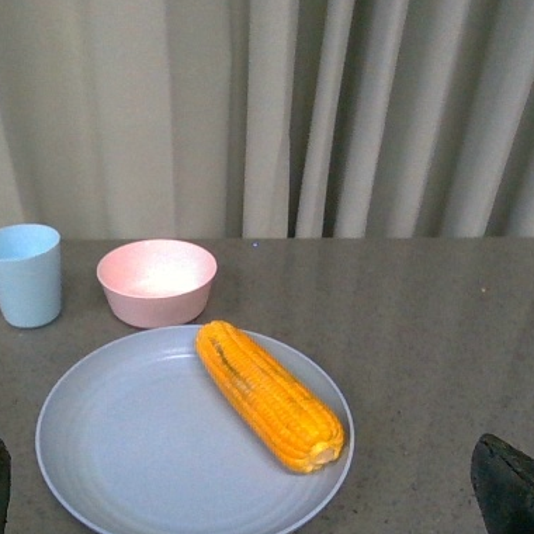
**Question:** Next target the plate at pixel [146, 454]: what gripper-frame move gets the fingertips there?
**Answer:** Left: 0.042 metres, down: 0.214 metres, forward: 0.230 metres

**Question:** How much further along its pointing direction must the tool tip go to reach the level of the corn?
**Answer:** About 0.212 metres

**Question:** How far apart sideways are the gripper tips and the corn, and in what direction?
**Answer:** Right: 0.063 metres

